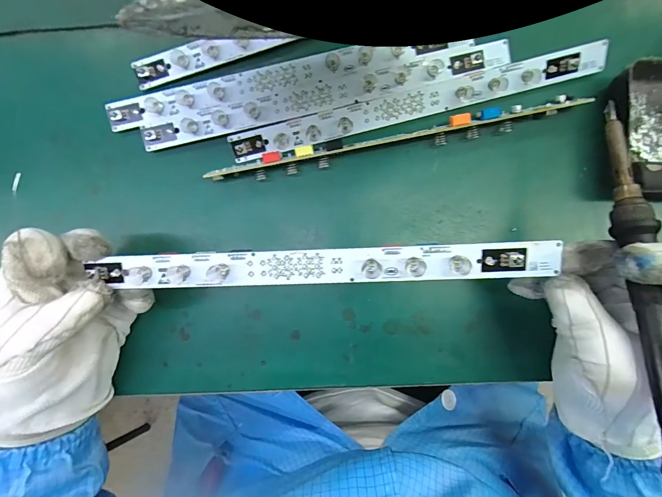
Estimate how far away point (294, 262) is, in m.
0.20
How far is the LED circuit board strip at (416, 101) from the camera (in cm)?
26.1
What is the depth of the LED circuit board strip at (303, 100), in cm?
26.4
